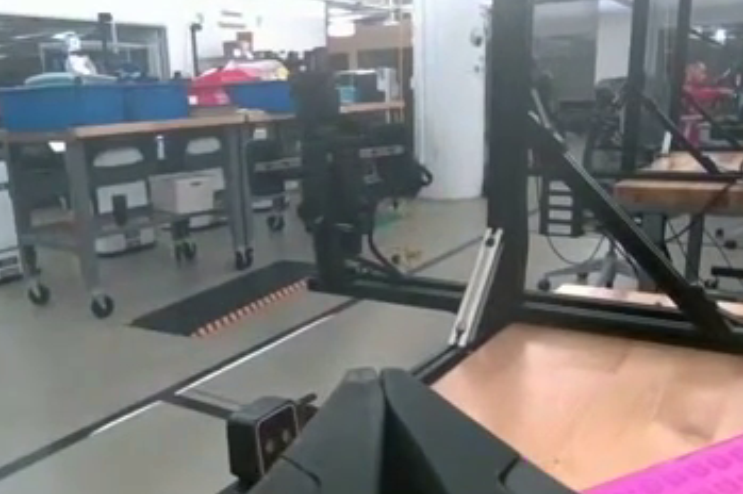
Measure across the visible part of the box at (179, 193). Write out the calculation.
Actual size ≈ 45.4 cm
Edge pixels: (153, 196), (222, 189)
Apparent size = sqrt((222 - 153)^2 + (196 - 189)^2) = 69 px
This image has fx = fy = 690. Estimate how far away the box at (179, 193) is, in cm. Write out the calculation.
Distance = focal length * actual size / apparent size = 690 * 45.4 / 69 = 454.0 cm
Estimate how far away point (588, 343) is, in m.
0.724
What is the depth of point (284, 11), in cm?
596.2
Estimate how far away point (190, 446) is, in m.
2.294
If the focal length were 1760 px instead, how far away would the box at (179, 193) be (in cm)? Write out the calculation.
Distance = focal length * actual size / apparent size = 1760 * 45.4 / 69 = 1158.0 cm
